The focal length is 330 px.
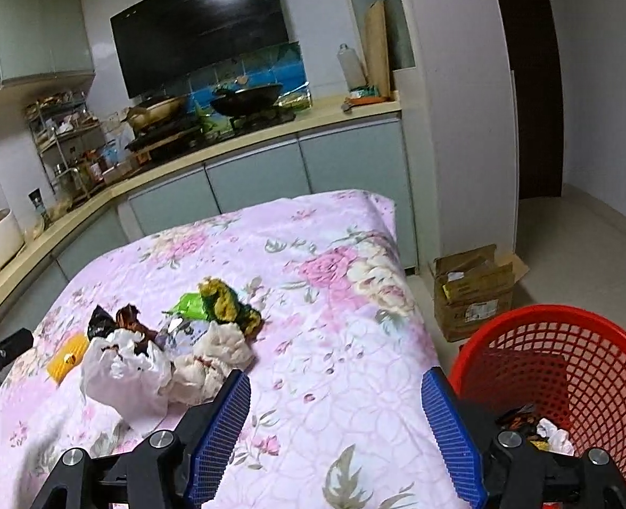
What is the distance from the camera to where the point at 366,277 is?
1.120 feet

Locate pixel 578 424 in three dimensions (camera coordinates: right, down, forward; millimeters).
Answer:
(301, 184, 241)

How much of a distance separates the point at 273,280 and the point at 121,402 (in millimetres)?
216

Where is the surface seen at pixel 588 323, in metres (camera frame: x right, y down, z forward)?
(0.262, 0.057, 0.226)

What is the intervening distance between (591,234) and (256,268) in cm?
192.1

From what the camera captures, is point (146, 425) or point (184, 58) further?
point (184, 58)

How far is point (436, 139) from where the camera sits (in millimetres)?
890

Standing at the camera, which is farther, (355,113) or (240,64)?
(240,64)

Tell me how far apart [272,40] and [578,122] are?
1.908m

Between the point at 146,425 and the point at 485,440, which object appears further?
the point at 146,425

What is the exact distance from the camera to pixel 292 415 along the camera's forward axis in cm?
21.3

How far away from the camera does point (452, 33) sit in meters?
0.726

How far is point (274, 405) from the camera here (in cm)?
22.4

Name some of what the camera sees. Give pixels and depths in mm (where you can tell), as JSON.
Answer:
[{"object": "cardboard box", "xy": [478, 286], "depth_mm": 962}, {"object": "red mesh basket", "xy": [600, 366]}]

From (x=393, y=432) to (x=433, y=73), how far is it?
0.929 m

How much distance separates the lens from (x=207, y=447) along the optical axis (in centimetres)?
7.2

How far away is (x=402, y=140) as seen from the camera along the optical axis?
114.7 cm

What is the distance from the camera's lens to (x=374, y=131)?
1.131 metres
